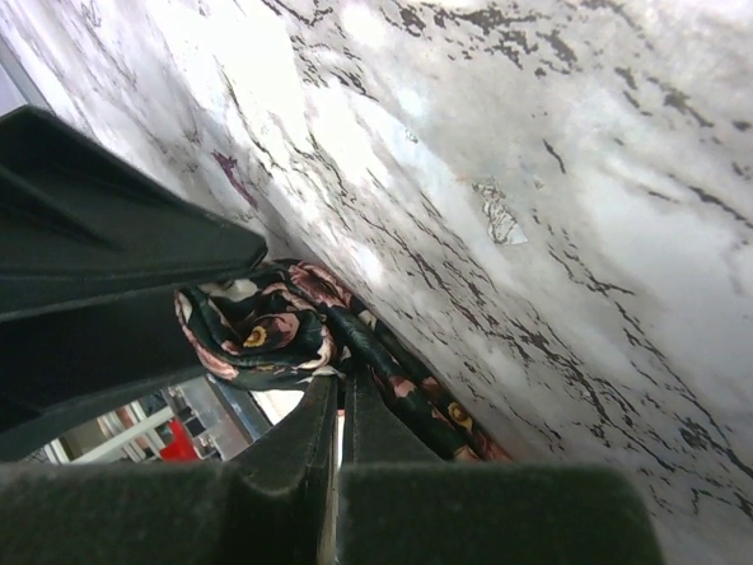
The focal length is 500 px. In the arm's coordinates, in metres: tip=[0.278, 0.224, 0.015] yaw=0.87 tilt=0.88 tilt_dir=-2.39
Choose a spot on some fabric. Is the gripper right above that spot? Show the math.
Fabric: pixel (277, 327)
Spot straight below the gripper: (366, 362)
Gap right in the picture: about -0.010 m
Gap up in the picture: about 0.023 m
Picture right, in the arm's axes = (cos(yaw), sin(yaw)) = (cos(0.87), sin(0.87)) = (0.645, 0.764)
Picture up, in the arm's axes = (-sin(yaw), cos(yaw)) = (-0.764, 0.645)
Move = gap right * picture right + gap up * picture up = -0.010 * (0.645, 0.764) + 0.023 * (-0.764, 0.645) = (-0.024, 0.007) m
Target = tip + move = (0.278, 0.224) + (-0.024, 0.007) = (0.254, 0.231) m
Length of the move = sqrt((-0.024)^2 + 0.007^2) = 0.025 m
Lined up (within 0.02 m)? 0.025 >= 0.02, so no
